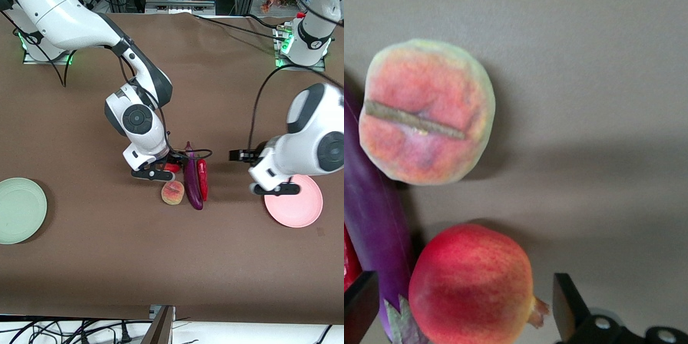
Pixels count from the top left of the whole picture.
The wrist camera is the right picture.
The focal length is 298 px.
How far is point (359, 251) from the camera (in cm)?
19.3
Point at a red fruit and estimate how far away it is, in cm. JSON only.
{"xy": [470, 289], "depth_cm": 15.5}
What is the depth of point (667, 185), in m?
0.191
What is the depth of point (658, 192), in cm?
19.3
